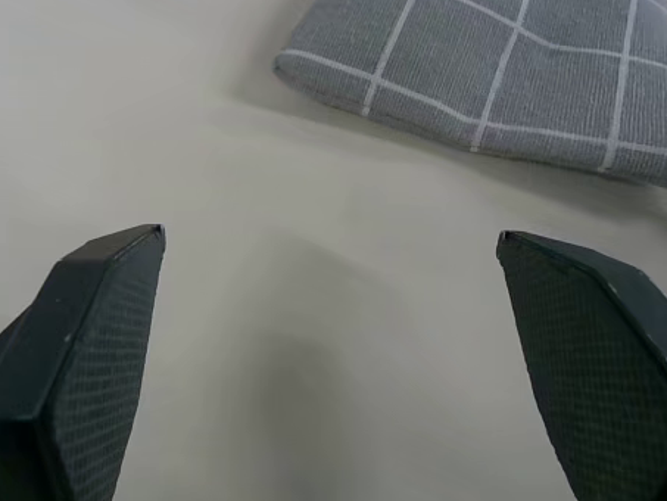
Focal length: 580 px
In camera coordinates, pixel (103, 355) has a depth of 7.0 centimetres.
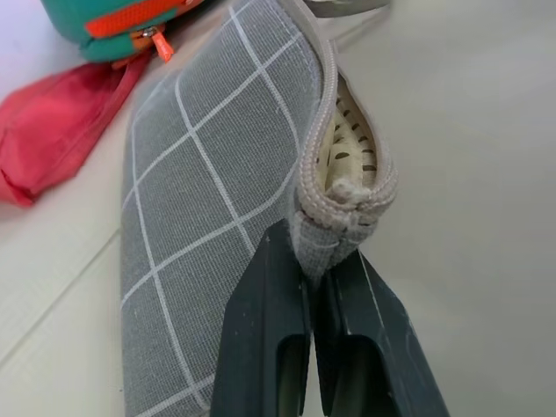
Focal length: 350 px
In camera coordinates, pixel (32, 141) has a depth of 31.8 centimetres.
